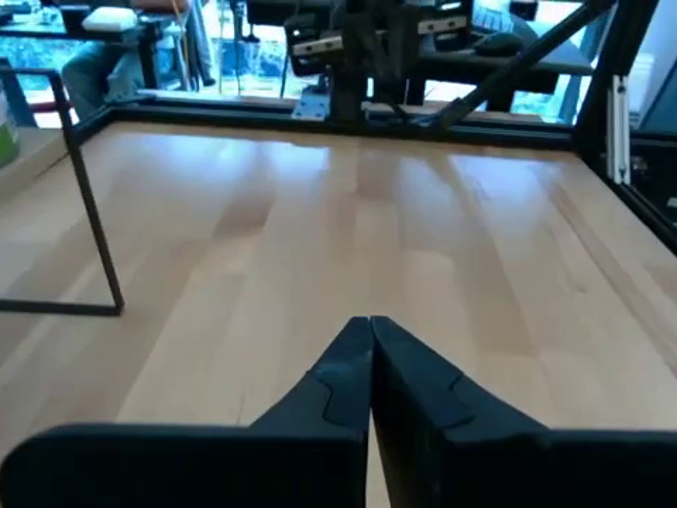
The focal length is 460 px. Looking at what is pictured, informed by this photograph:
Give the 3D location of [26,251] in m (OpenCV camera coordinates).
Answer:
(-0.284, -0.002, 0.405)

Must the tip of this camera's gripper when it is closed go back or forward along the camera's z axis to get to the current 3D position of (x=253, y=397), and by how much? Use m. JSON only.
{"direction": "forward", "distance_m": 0.185}

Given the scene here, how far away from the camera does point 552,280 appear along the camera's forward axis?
417mm

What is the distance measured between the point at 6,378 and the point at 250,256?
0.205m

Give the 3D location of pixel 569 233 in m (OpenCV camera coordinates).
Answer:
(0.244, -0.022, 0.487)

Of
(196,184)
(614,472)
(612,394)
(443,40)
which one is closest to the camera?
(614,472)

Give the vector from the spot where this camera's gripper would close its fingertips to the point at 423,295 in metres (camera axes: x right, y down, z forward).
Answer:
(0.065, 0.015, 0.280)

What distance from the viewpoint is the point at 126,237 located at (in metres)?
0.432

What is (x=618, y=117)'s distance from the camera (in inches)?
24.26

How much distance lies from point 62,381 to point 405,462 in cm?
29.5

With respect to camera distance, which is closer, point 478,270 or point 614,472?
point 614,472

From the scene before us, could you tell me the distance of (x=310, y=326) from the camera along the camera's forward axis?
1.152 feet

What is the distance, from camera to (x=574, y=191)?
1.878ft

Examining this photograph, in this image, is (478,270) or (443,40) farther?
(443,40)

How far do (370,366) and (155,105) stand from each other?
0.735m

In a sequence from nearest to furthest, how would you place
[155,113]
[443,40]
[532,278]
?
[532,278]
[443,40]
[155,113]

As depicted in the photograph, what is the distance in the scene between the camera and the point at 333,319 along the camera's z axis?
358 mm

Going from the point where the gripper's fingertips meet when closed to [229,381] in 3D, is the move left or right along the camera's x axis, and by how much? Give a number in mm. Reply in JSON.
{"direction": "left", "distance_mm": 81}

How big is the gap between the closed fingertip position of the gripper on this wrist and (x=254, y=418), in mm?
200

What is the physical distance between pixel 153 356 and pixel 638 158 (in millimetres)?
706

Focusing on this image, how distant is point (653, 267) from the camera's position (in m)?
0.443

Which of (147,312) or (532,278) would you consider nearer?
(147,312)

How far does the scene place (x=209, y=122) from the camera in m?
0.684

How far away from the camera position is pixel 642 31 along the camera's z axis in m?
0.593

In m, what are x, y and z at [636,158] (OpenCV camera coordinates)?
(0.437, -0.140, 0.676)

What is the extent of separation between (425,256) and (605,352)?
166mm

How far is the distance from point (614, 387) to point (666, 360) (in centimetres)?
6.0
